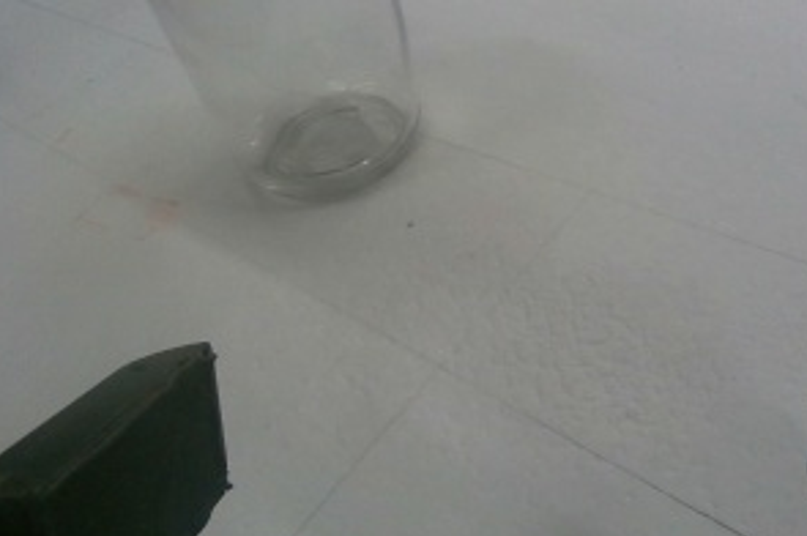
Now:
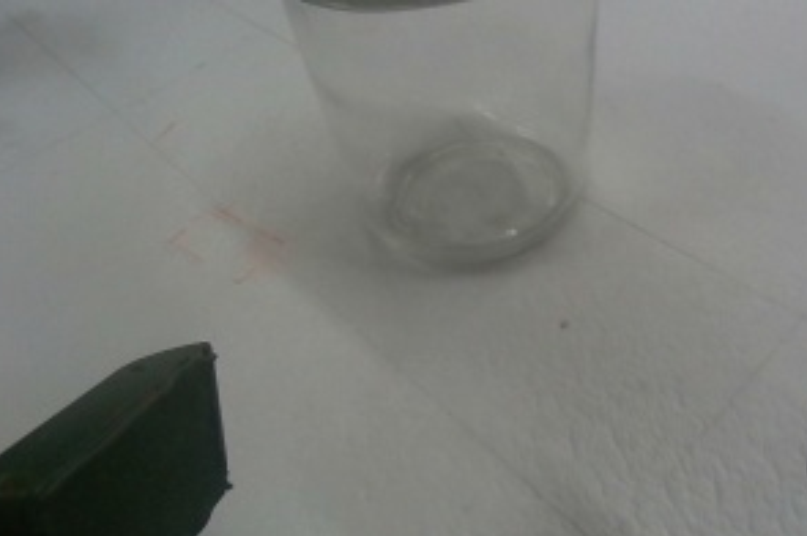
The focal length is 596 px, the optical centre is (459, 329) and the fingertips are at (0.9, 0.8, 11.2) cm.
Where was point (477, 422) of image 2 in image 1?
[344, 302]
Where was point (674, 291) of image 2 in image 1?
[494, 187]
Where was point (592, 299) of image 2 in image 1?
[430, 203]
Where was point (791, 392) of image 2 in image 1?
[583, 242]
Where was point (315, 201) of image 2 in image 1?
[203, 169]
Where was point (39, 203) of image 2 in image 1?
out of view
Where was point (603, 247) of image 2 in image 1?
[437, 166]
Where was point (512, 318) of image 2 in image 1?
[369, 226]
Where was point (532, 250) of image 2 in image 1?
[383, 176]
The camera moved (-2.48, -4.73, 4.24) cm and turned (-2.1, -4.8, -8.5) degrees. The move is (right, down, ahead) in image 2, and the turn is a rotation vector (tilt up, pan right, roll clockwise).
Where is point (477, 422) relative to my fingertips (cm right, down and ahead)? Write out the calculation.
In image 1: (344, 302)
Lens distortion: small
Corrected for the turn = (344, 302) rotated by (2.1, 4.8, 8.5) degrees = (401, 268)
Shift in y = 268 - 422 = -154 px
Pixels from centre = 268 - 329 = -61 px
Depth = (focal length × move down - pixels from centre × move ahead) / shift = (596 × (-4.73) - (-61) × 4.24) / (-154) = (-2819.08 - (-258.64)) / (-154) = -2560.44 / (-154) = 16.6 cm
Right of the camera = (x - centre x) × depth / focal length = (477 - 459) × 16.6 / 596 = 0.5 cm
Down from the camera = (y - centre y) × depth / focal length = (422 - 329) × 16.6 / 596 = 2.6 cm
Offset = (right, down, depth) - fingertips = (0.5, 2.6, 16.6) - (0.9, 0.8, 11.2) = (-0.4, 1.8, 5.4) cm
Would the fingertips close on that exact spot? no
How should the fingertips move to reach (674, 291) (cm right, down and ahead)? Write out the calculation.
In image 1: (494, 187)
Lens distortion: small
Corrected for the turn = (494, 187) rotated by (2.1, 4.8, 8.5) degrees = (568, 173)
Shift in y = 173 - 291 = -118 px
Pixels from centre = 173 - 329 = -156 px
Depth = (focal length × move down - pixels from centre × move ahead) / shift = (596 × (-4.73) - (-156) × 4.24) / (-118) = (-2819.08 - (-661.44)) / (-118) = -2157.64 / (-118) = 18.3 cm
Right of the camera = (x - centre x) × depth / focal length = (674 - 459) × 18.3 / 596 = 6.6 cm
Down from the camera = (y - centre y) × depth / focal length = (291 - 329) × 18.3 / 596 = -1.2 cm
Offset = (right, down, depth) - fingertips = (6.6, -1.2, 18.3) - (0.9, 0.8, 11.2) = (5.7, -2.0, 7.1) cm
Would the fingertips close on that exact spot? no
